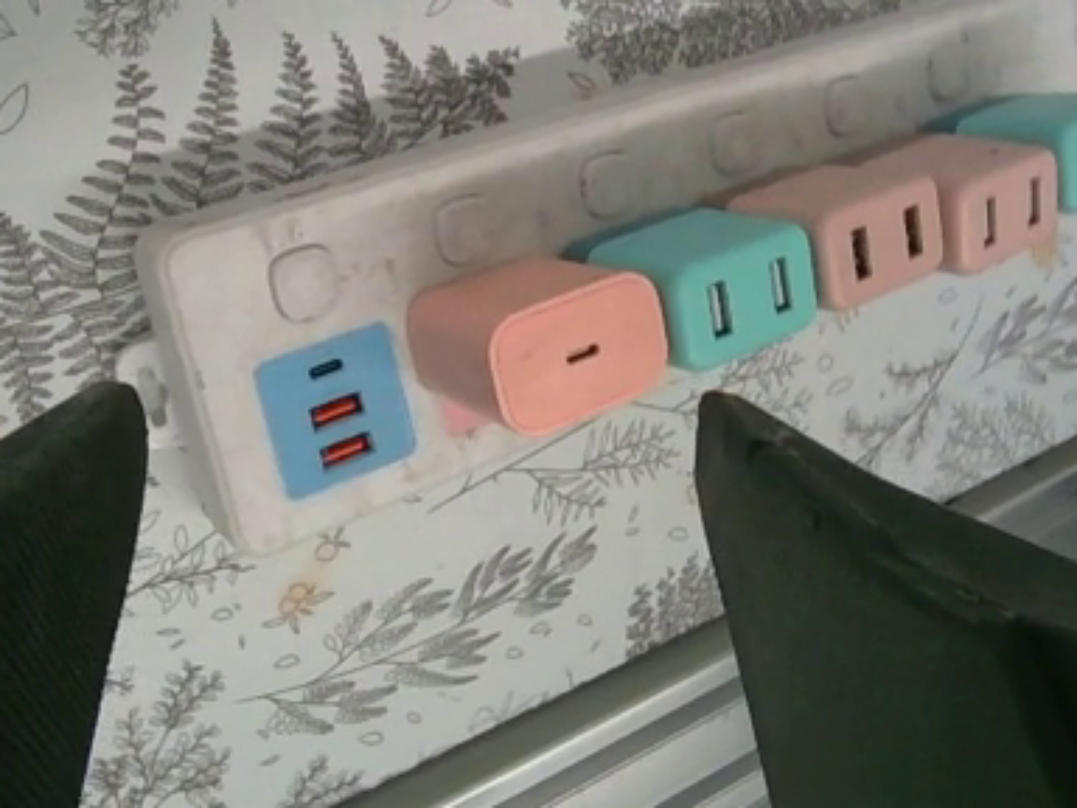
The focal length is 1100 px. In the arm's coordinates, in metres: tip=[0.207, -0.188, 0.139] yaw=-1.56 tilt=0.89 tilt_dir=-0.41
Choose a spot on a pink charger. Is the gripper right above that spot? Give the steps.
Pink charger: pixel (539, 340)
Where the gripper would land: (215, 328)
Offset right in the image: about 0.056 m
Offset up in the image: about -0.002 m
Image right, in the arm's axes = (cos(yaw), sin(yaw)) = (cos(-1.56), sin(-1.56)) = (0.011, -1.000)
Image up, in the arm's axes = (-sin(yaw), cos(yaw)) = (1.000, 0.011)
Move = offset right * image right + offset up * image up = 0.056 * (0.011, -1.000) + (-0.002) * (1.000, 0.011) = (-0.001, -0.056) m
Goal = tip + move = (0.207, -0.188) + (-0.001, -0.056) = (0.206, -0.244) m
Length of the move = sqrt((-0.001)^2 + (-0.056)^2) = 0.056 m
Lined up (within 0.02 m)? 0.056 >= 0.02, so no
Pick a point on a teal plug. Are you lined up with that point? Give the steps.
Teal plug: pixel (733, 276)
Where the gripper would land: (215, 328)
Offset right in the image: about 0.102 m
Offset up in the image: about 0.011 m
Image right, in the arm's axes = (cos(yaw), sin(yaw)) = (cos(-1.56), sin(-1.56)) = (0.011, -1.000)
Image up, in the arm's axes = (-sin(yaw), cos(yaw)) = (1.000, 0.011)
Move = offset right * image right + offset up * image up = 0.102 * (0.011, -1.000) + 0.011 * (1.000, 0.011) = (0.012, -0.102) m
Goal = tip + move = (0.207, -0.188) + (0.012, -0.102) = (0.219, -0.290) m
Length of the move = sqrt(0.012^2 + (-0.102)^2) = 0.103 m
Lined up (within 0.02 m)? 0.103 >= 0.02, so no
